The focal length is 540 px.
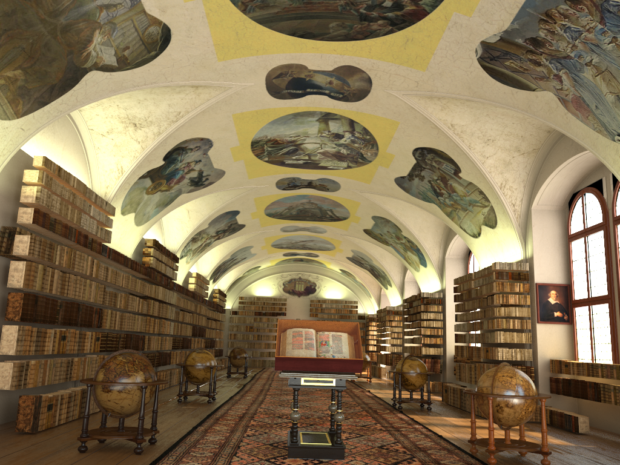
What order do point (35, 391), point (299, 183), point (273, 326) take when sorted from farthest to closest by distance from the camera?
point (273, 326)
point (299, 183)
point (35, 391)

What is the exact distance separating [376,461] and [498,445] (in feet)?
6.23

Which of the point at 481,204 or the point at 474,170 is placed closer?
the point at 474,170

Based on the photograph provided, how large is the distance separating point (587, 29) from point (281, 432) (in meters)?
8.32

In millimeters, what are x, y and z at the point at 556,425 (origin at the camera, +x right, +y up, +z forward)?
(5398, -3998, 11746)

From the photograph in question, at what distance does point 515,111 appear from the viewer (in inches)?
424

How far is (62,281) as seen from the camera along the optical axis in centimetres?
1063

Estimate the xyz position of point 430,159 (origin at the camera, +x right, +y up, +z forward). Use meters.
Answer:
(3.33, 2.31, 14.80)

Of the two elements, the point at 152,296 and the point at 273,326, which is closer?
the point at 152,296

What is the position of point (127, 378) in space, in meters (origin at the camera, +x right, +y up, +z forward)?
(-2.64, -1.95, 7.76)

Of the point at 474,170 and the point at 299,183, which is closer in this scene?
the point at 474,170

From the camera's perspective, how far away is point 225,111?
13157 mm

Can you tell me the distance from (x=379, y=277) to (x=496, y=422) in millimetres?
23689

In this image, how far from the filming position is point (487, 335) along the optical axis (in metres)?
14.1

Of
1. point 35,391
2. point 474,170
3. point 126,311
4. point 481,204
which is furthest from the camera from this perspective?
point 126,311

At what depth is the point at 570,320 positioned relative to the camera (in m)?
13.3

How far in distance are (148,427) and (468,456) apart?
5729 mm

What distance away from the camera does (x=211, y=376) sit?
14287 mm

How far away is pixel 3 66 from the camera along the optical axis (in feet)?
26.1

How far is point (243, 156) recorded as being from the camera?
53.8ft

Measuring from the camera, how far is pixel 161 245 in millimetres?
18301

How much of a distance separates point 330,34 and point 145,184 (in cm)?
700

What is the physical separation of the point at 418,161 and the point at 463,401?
6.73 metres
